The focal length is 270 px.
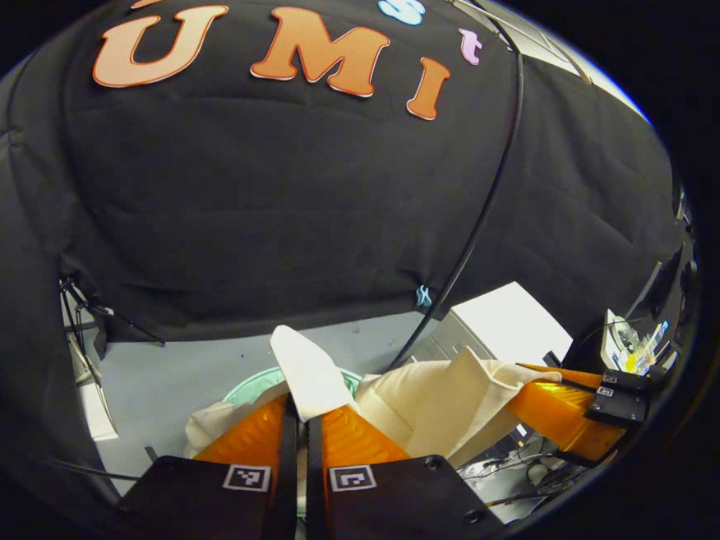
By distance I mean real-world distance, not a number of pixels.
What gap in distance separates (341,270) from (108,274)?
0.914 meters

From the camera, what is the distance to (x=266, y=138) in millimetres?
594

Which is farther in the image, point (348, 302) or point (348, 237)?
point (348, 302)

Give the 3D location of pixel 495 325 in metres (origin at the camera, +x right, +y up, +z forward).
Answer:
(0.414, -0.180, 0.701)

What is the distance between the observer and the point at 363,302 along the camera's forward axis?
131.2 centimetres

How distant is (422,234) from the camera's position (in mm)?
1165

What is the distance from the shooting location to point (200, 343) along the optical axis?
916 millimetres

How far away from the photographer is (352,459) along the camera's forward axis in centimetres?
7.0

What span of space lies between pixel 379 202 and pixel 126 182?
836 millimetres

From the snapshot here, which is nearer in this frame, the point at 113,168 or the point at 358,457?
the point at 358,457

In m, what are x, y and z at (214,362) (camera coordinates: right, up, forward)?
(-0.564, -0.425, 0.875)

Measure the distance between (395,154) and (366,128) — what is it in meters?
0.156

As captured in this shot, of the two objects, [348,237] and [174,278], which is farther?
[348,237]

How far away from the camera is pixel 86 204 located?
0.425 metres

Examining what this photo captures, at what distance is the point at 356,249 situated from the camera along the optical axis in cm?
105.4

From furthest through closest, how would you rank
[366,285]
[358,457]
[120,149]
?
[366,285] > [120,149] > [358,457]

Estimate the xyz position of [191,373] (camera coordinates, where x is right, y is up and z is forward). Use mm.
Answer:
(-627, -462, 787)

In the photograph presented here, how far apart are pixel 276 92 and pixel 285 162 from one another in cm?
24.0

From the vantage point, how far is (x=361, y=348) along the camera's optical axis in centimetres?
121.3

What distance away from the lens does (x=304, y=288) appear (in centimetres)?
107.0

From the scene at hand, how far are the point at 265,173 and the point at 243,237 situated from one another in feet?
0.844

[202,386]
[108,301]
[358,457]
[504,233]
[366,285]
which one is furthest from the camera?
[366,285]

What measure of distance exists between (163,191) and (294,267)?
0.572 meters
